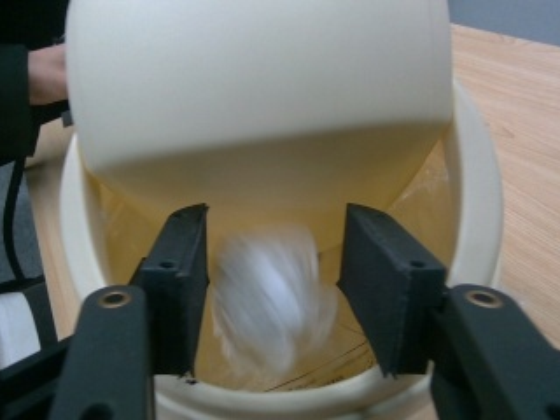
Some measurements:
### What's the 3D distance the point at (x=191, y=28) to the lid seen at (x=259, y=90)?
2.2 cm.

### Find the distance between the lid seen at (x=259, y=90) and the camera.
9.0 cm.

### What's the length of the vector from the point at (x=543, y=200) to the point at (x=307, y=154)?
28.1 cm.

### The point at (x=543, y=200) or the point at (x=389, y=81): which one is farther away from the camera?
The point at (x=543, y=200).

